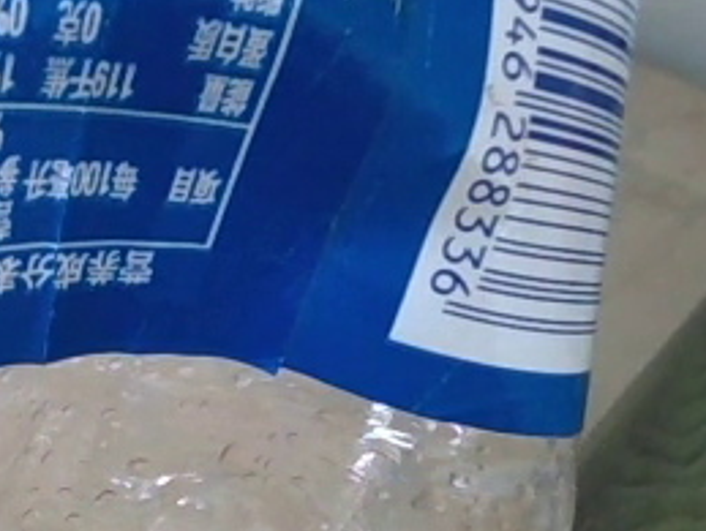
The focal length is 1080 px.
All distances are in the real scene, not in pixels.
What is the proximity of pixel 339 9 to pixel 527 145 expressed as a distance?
0.052ft

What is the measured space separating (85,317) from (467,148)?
0.028m

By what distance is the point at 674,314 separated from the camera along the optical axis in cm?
48.8

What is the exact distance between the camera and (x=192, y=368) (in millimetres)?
71

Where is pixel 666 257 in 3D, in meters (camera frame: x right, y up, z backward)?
(0.134, 0.003, -0.503)

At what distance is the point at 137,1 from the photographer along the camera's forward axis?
2.51 inches

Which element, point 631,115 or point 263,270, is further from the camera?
point 631,115

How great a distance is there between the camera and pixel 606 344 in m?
0.472

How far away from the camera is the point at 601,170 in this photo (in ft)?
0.256

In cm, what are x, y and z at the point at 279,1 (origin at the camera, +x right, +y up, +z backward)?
(-0.5, 1.7, -6.9)

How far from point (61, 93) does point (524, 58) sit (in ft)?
0.104

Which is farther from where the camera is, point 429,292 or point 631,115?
point 631,115

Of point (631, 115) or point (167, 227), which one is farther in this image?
point (631, 115)

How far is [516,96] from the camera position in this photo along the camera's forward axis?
75 millimetres

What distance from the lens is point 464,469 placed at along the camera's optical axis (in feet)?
0.243

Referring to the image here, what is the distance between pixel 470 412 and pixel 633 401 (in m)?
0.302

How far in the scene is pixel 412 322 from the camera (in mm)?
74

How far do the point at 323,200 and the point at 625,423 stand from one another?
1.008ft

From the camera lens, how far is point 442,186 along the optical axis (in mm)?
75

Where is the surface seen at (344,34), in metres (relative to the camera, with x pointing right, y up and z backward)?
(-0.001, 0.015, -0.071)

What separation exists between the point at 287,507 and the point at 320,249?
0.68 inches
